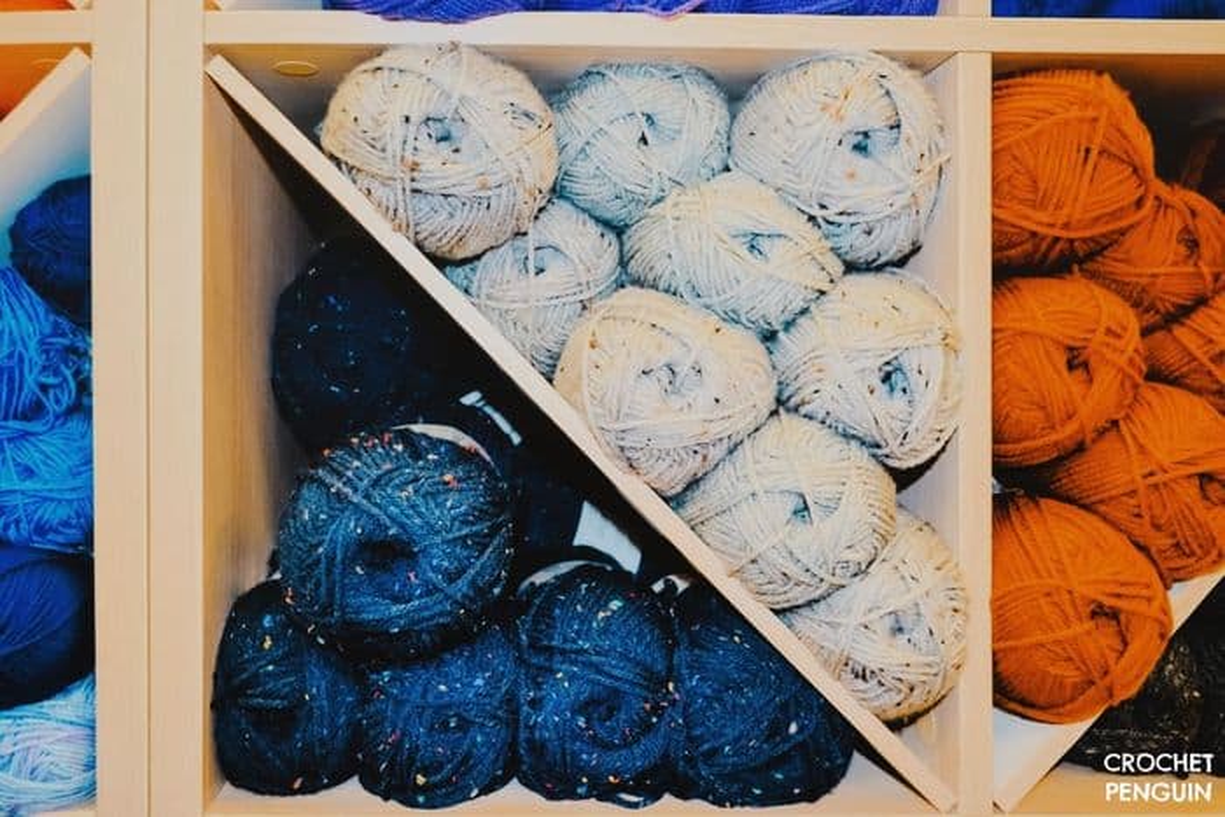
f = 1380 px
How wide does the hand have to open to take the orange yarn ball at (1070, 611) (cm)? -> around 10.6 centimetres
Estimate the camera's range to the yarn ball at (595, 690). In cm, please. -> around 64.3 centimetres
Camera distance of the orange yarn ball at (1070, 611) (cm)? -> around 65.3 centimetres
